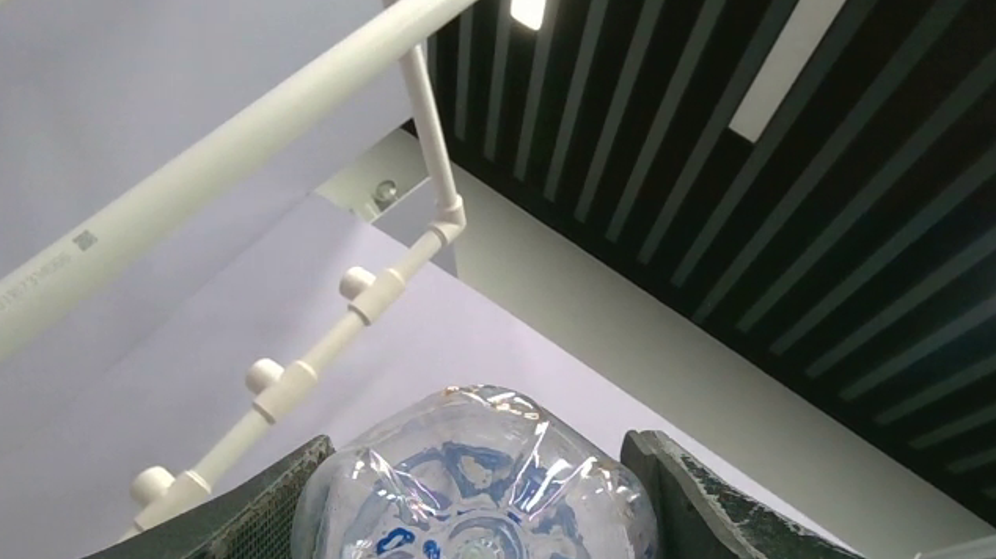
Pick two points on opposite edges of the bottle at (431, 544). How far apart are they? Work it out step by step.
Actual size ≈ 5.5 cm
Edges: (292, 544), (654, 544)
Size in pixels = 654 - 292 = 362 px
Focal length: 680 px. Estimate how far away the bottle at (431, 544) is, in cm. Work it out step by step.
Depth = focal length · actual size / size in pixels = 680 · 5.5 / 362 = 10.3 cm
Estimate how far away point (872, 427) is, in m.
2.674
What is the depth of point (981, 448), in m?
2.436
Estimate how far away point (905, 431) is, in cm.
259.8
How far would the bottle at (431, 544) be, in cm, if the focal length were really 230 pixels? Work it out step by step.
Depth = focal length · actual size / size in pixels = 230 · 5.5 / 362 = 3.5 cm
